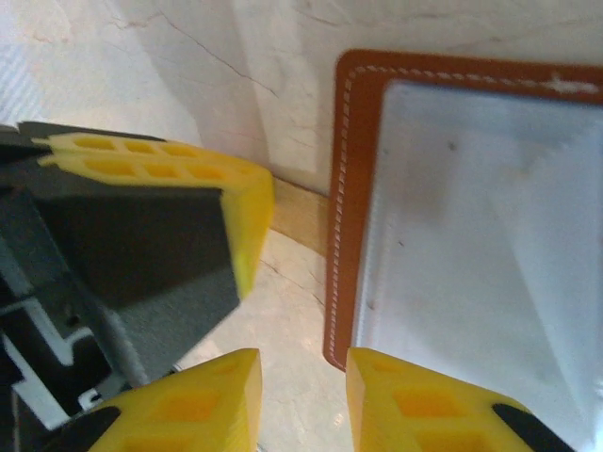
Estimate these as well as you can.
### What's the depth to pixel (x=399, y=108) in metres?
0.081 meters

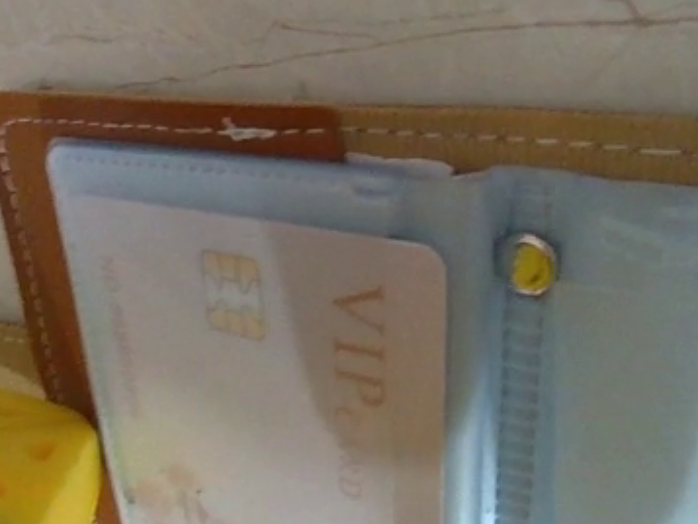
### What's the depth to pixel (x=126, y=98) in metres?
0.099 meters

